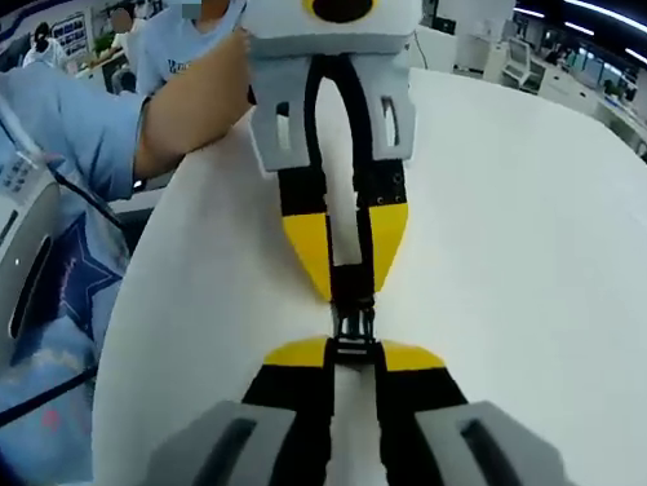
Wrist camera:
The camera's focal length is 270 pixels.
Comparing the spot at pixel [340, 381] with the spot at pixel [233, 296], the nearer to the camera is the spot at pixel [340, 381].
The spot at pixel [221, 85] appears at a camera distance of 20.3 cm.
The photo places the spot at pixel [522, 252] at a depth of 16.9 cm.
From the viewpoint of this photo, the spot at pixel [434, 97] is 36.9 cm away.
